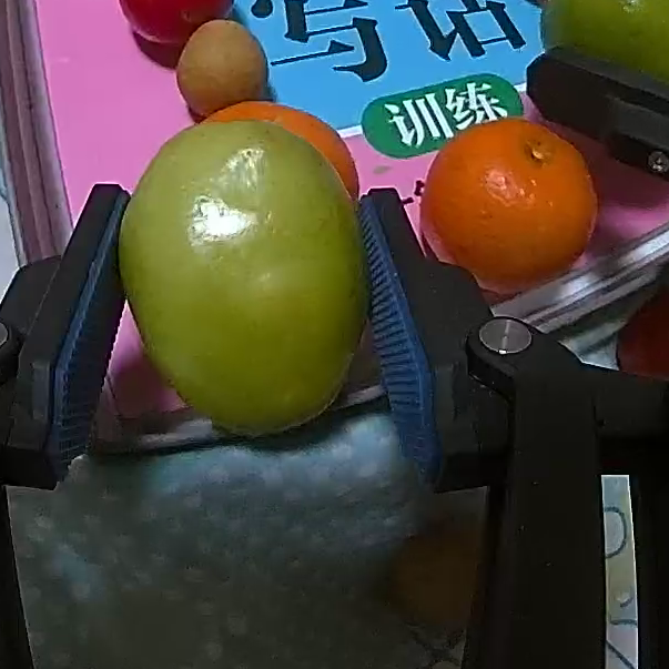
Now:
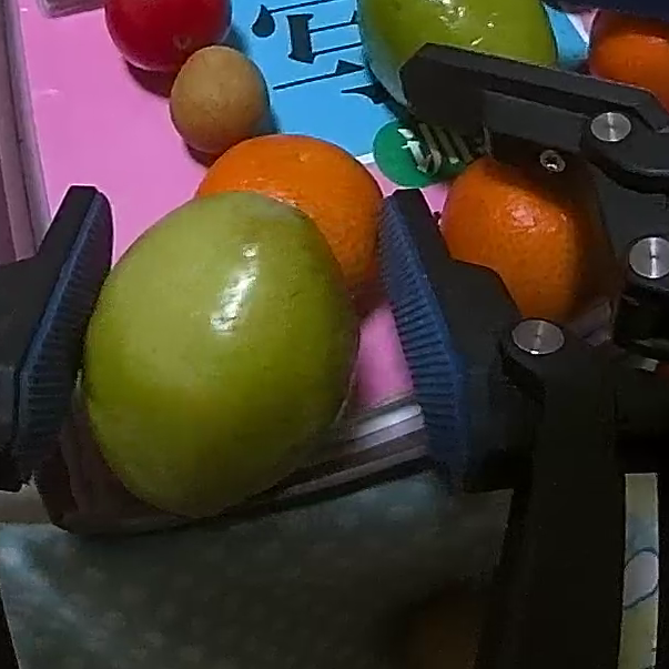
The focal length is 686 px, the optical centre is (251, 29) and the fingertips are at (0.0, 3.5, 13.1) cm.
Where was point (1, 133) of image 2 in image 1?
[19, 99]
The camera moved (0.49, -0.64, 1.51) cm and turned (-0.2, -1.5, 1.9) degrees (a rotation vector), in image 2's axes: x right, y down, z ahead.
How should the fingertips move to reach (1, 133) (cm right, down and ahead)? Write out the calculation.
In image 1: (19, 99)
Lens distortion: too large to triangulate
Depth ≈ 14.7 cm
Right of the camera ≈ -5.7 cm
Down from the camera ≈ 2.4 cm
From the fingertips = (right, down, depth) - fingertips = (-5.7, 2.4, 14.7) - (0.0, 3.5, 13.1) = (-5.7, -1.1, 1.6) cm
Between the fingers? no
